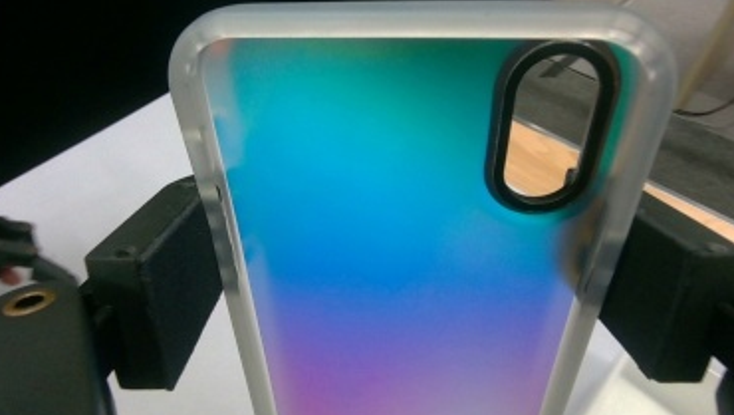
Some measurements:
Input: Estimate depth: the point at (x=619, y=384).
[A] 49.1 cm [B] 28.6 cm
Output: B
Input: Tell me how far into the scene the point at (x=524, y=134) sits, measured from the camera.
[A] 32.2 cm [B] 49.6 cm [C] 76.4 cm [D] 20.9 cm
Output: B
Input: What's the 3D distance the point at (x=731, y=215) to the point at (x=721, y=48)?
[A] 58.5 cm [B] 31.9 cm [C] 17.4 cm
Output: A
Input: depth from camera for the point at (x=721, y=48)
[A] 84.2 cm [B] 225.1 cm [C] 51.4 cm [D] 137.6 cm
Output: D
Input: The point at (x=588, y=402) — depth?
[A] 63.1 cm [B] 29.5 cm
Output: B
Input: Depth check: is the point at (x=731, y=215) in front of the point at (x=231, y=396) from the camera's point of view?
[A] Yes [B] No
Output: B
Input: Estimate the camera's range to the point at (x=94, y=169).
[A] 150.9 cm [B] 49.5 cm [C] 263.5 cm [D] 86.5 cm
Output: B
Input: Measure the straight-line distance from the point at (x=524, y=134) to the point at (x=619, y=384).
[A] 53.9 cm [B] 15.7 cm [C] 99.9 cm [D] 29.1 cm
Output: D
